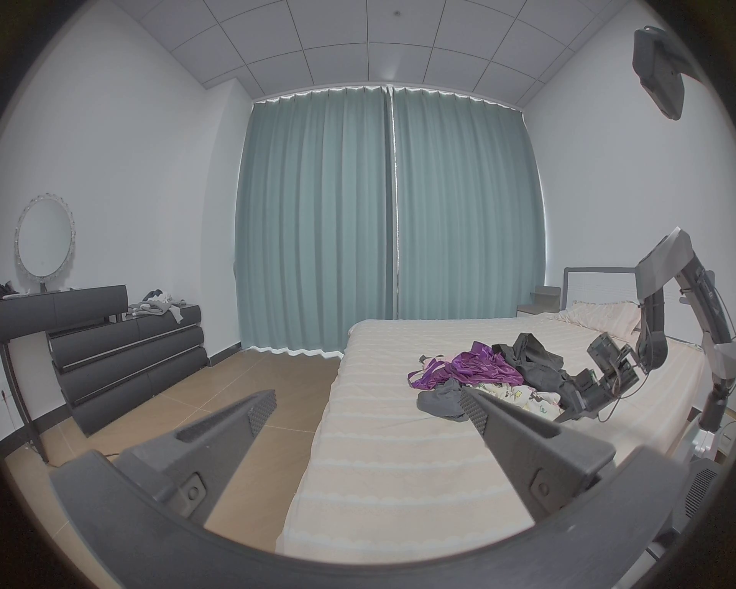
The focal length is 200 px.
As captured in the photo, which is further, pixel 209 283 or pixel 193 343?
pixel 209 283

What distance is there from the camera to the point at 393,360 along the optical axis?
775mm

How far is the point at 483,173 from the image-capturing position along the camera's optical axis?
162.6cm

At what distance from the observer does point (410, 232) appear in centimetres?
171.1

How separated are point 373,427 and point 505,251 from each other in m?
2.033

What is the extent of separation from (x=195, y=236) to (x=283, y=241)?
0.792 meters

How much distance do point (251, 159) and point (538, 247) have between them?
10.533 feet

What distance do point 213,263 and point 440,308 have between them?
2.091m

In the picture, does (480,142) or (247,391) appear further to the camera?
(480,142)

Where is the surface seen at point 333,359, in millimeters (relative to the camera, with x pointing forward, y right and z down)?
(1830, -313, 609)

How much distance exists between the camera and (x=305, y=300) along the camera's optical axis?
183.4 cm

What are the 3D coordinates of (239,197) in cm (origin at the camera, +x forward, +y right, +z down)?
(169.3, -130.5, -99.6)

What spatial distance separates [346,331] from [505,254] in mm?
1747

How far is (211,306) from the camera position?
145.6cm

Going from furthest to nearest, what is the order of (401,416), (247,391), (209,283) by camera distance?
(209,283)
(247,391)
(401,416)

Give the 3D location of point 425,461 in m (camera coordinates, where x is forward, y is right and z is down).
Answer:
(0.295, 0.111, 0.312)

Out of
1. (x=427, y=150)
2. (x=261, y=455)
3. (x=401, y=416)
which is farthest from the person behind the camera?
(x=427, y=150)

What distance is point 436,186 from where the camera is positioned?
1661mm

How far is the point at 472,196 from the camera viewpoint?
1659 mm

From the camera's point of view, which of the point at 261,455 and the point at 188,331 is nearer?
the point at 261,455

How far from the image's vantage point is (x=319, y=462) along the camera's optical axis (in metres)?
0.305

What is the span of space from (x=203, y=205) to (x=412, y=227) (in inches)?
72.07

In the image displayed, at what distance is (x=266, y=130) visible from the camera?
1.626m
